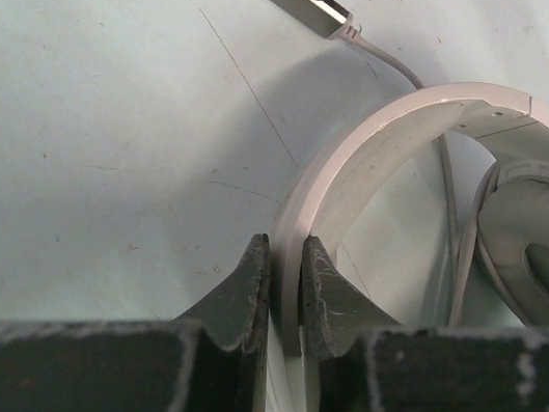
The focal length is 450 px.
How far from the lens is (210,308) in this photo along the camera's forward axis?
0.289 ft

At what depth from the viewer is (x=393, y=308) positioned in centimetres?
20.8

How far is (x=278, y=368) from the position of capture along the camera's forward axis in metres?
0.141

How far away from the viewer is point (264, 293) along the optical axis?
0.103 metres

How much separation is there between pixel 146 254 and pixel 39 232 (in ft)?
0.110

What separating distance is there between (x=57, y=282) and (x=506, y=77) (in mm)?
274

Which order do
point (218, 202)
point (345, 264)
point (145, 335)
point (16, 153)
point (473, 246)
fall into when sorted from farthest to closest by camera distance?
point (473, 246) > point (345, 264) > point (218, 202) > point (16, 153) > point (145, 335)

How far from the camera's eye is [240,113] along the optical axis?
0.181 meters

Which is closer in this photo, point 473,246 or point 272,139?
point 272,139

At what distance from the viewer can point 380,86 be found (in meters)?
0.219

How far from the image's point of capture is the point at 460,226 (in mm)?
236

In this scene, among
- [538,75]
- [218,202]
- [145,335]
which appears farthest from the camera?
[538,75]

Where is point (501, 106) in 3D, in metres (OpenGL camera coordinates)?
(0.087, 0.038, -0.166)

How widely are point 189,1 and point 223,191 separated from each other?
0.076 m

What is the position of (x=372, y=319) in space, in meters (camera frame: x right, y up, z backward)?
(0.018, -0.021, -0.081)

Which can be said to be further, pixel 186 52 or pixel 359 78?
pixel 359 78

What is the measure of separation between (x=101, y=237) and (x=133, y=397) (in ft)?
0.419

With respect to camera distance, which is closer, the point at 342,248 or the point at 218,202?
the point at 218,202

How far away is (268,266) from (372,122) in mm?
63

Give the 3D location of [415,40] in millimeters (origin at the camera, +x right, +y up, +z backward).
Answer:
(77, 90, -236)

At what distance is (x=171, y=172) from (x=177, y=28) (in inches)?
2.23

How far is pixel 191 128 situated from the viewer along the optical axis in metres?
0.170

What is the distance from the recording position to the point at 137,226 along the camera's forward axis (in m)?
0.157
